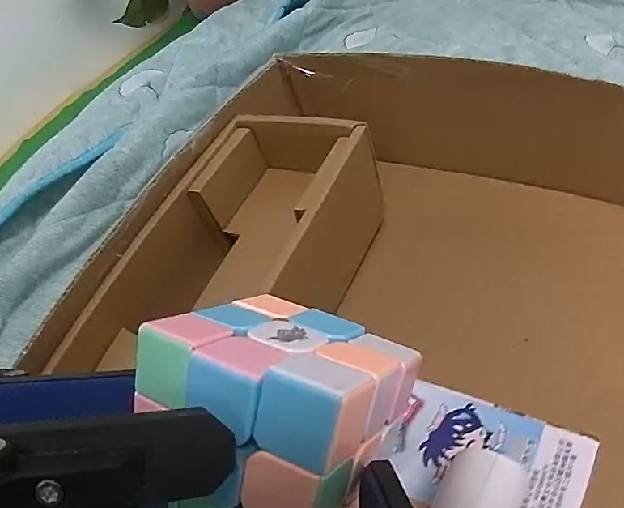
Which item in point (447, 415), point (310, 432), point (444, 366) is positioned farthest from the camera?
point (444, 366)

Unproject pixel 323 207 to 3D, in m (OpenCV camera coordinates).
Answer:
(0.005, -0.021, 0.227)

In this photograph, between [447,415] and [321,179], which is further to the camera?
[321,179]

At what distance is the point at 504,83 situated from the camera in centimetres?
24.8

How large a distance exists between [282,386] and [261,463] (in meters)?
0.02

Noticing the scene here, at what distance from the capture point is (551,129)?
0.25 m

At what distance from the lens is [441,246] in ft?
0.85

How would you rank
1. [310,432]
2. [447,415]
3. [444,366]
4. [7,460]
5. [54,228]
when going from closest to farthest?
[7,460], [310,432], [447,415], [444,366], [54,228]

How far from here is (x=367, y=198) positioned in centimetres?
26.1

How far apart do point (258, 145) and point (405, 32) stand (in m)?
0.31

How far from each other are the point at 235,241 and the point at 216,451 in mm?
173

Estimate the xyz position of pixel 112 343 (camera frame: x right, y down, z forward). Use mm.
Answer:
(-94, 41, 217)

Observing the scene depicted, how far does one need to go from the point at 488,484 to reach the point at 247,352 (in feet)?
0.24

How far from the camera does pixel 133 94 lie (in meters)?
0.46

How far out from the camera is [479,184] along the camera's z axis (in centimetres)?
28.6

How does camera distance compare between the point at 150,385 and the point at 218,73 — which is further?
the point at 218,73

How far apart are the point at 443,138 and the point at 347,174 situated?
0.08 meters

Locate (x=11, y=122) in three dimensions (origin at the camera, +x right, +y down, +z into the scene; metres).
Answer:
(-0.442, -0.217, 0.633)

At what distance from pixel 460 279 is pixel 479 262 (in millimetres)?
15

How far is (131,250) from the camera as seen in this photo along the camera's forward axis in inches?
9.16

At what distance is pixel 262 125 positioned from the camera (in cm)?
27.2

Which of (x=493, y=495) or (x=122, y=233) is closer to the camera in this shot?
(x=493, y=495)

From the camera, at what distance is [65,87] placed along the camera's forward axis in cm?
69.9
